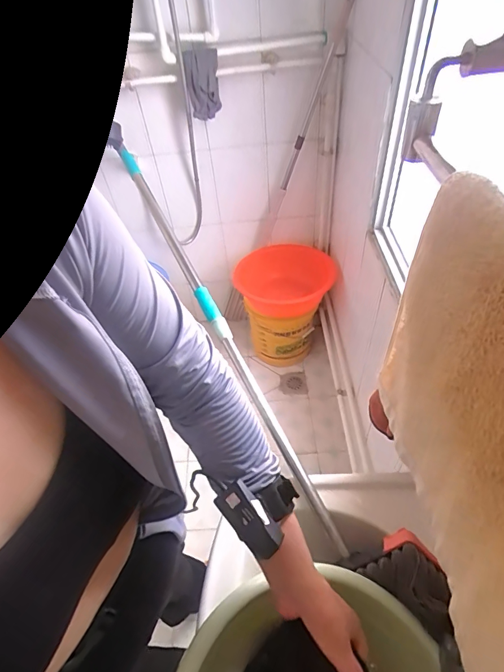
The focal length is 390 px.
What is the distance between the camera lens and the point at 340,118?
112.8 centimetres

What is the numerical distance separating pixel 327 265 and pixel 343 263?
8.8cm

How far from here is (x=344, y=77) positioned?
1.035 m

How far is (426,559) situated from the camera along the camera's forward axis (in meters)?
0.477

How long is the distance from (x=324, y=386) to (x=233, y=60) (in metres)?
1.186

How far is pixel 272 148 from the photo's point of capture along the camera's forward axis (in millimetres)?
1276

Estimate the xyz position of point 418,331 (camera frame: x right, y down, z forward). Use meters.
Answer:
(0.125, -0.004, 0.289)

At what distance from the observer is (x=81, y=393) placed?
24.0cm

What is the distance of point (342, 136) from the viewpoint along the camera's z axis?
1.149 metres

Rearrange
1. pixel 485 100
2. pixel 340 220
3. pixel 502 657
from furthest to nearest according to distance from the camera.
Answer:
pixel 340 220, pixel 485 100, pixel 502 657

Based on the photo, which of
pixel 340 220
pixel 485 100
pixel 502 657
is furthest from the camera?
pixel 340 220

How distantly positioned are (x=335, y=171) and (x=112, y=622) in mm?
1268

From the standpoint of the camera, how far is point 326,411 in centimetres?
156.9

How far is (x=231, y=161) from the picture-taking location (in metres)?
1.345

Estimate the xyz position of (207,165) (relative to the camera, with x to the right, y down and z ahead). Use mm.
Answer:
(-156, -590, 1338)

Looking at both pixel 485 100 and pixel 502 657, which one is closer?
pixel 502 657

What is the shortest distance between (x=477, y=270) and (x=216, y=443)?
28.2cm

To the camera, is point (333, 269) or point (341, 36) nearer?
point (341, 36)

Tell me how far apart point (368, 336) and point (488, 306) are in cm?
134.6

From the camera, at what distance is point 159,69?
3.600 feet

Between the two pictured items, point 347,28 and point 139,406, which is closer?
point 139,406

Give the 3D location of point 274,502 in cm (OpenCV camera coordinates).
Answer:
(2.4, 17.2, 40.0)

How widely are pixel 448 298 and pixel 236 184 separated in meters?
1.286
